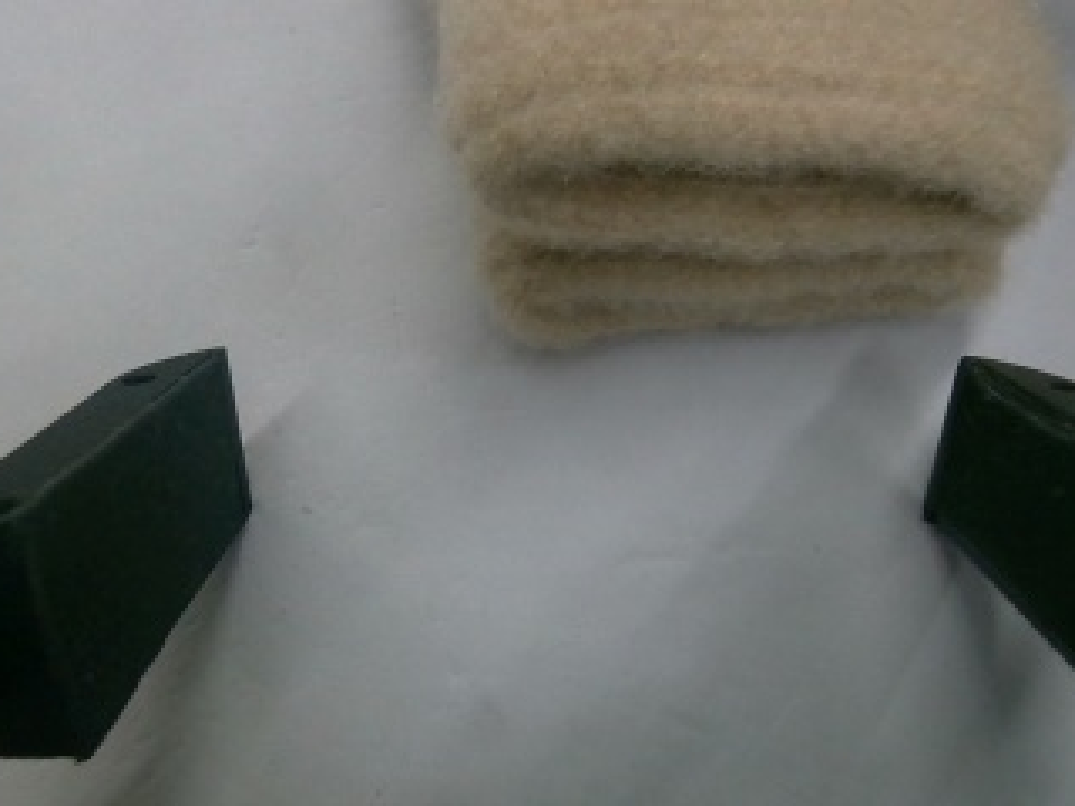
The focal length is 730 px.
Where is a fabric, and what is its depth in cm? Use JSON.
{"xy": [750, 159], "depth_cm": 7.1}
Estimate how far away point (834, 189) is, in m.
0.076
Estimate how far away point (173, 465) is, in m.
0.074
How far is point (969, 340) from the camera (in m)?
0.110
